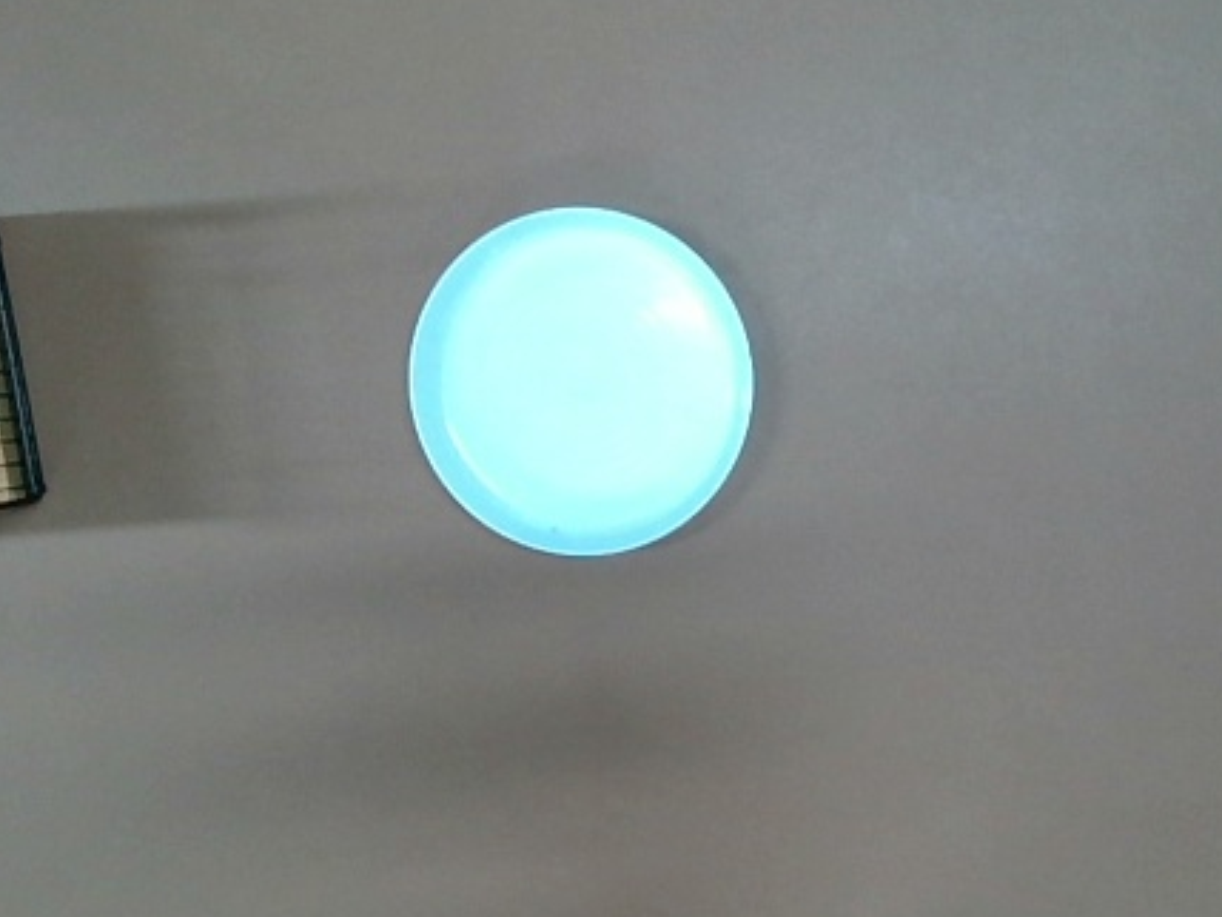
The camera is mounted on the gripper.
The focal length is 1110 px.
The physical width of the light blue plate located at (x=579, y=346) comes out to 18.5 cm.
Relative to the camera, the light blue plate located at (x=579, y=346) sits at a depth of 60.3 cm.
